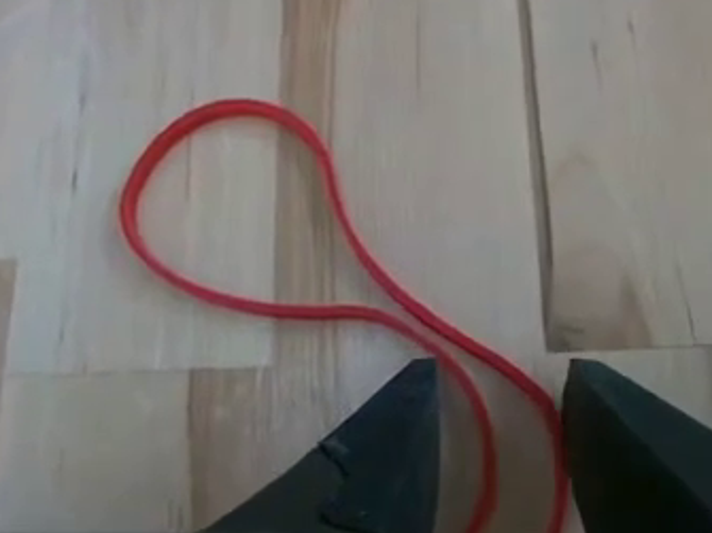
What's the camera depth reading for the surface at (219, 183) in mm? Leave out the unit.
123
Find the distance between the surface at (296, 219) and the camera. (Unit: mm) Leave out the unit.
120
What is the distance between the camera and the surface at (464, 366) in mm? Leave out the unit.
110
how far the surface at (691, 370) from the surface at (464, 366)
(Unit: mm) Leave out the unit.
37
